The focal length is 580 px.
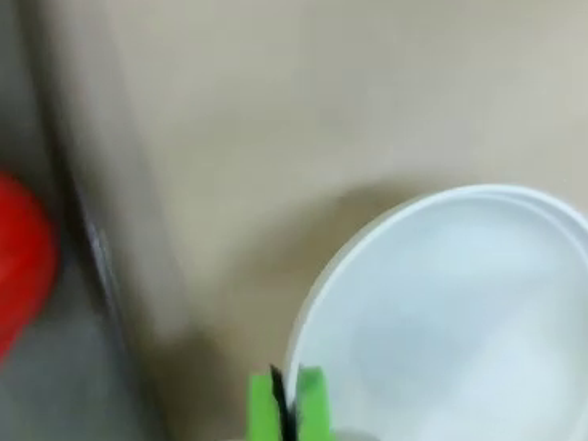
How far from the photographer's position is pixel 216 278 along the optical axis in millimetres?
207

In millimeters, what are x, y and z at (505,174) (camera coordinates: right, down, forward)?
(87, -18, 227)

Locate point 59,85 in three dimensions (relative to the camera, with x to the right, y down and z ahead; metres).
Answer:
(-0.085, -0.048, 0.194)

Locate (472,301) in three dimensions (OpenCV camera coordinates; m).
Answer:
(0.054, 0.025, 0.169)

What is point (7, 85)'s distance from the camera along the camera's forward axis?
0.582ft

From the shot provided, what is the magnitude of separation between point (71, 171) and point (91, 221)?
1.8 centimetres

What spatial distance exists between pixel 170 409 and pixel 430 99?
0.508 ft

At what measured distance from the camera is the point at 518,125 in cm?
22.9

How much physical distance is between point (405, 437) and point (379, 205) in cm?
8.6

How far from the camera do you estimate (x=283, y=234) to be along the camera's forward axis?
0.694ft

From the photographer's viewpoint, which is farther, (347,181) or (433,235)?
(347,181)

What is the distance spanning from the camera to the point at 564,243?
16.3 cm

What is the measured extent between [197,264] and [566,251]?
125 mm

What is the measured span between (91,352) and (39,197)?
0.184 feet

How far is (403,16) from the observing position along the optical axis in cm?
21.7

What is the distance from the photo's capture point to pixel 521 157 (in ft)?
0.752

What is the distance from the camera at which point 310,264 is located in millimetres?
212

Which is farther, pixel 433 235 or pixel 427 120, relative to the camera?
pixel 427 120

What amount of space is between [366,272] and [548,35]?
148 millimetres

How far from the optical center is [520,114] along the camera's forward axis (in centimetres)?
22.9
